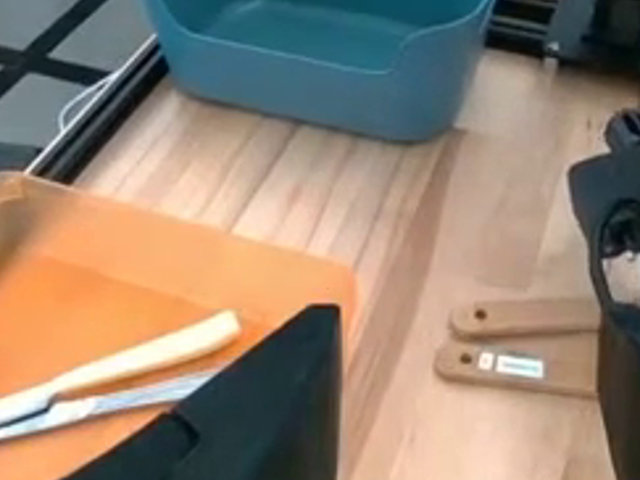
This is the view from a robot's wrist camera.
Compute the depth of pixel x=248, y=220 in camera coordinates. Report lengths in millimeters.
614 millimeters

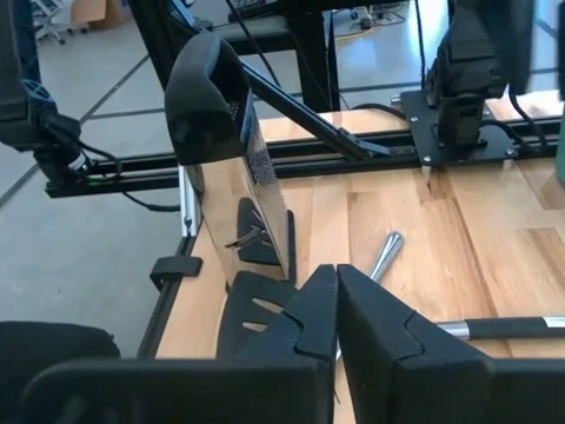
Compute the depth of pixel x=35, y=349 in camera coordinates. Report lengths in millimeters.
636 millimeters

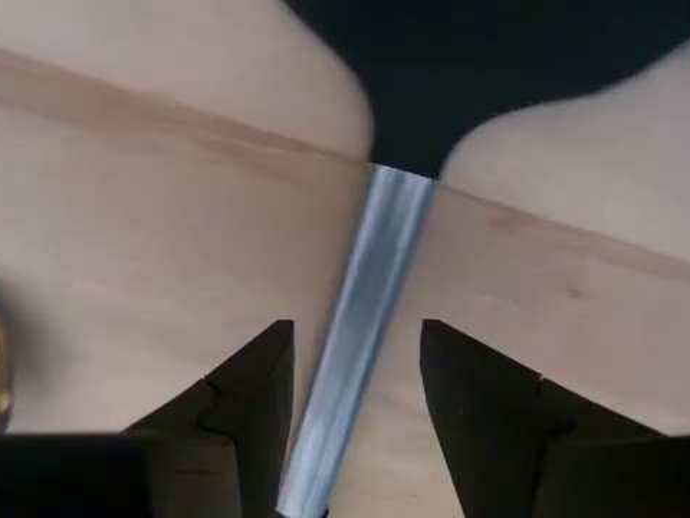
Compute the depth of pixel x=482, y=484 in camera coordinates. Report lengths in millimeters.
77 millimeters

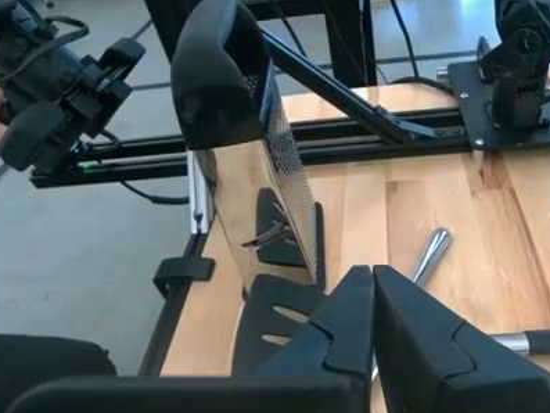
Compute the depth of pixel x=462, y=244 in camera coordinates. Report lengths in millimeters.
417 millimeters

